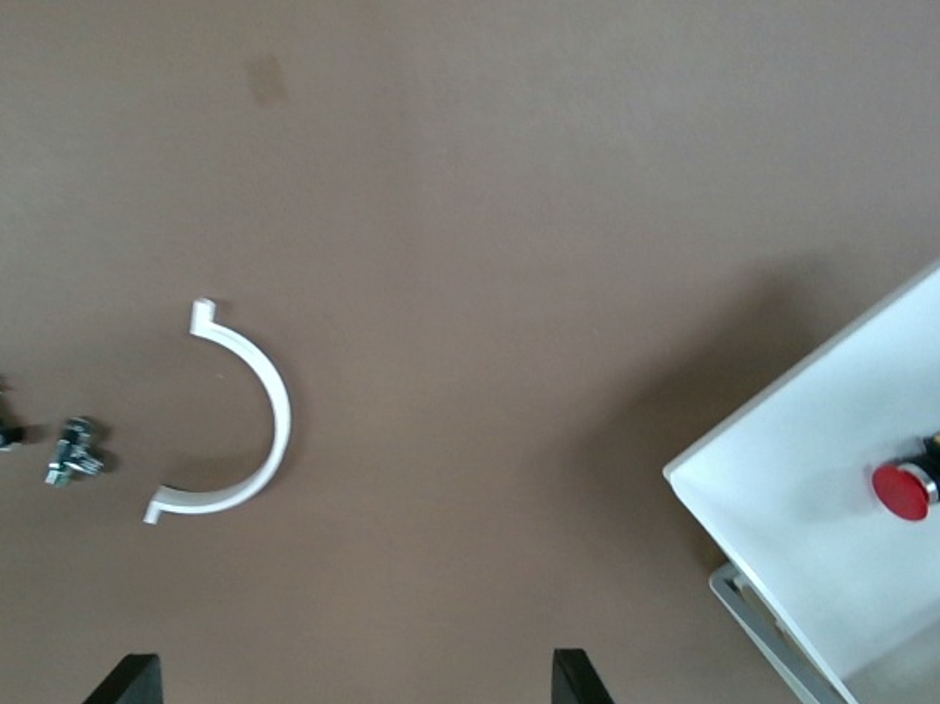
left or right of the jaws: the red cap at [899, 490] Hmm, right.
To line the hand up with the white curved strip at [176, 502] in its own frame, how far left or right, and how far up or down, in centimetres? It's 18.3 centimetres left and 4.5 centimetres down in the gripper's frame.
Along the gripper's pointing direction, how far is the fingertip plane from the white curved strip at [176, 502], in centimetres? 39.4 centimetres in the pointing direction.
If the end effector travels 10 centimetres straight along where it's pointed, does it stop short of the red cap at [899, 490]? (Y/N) Y
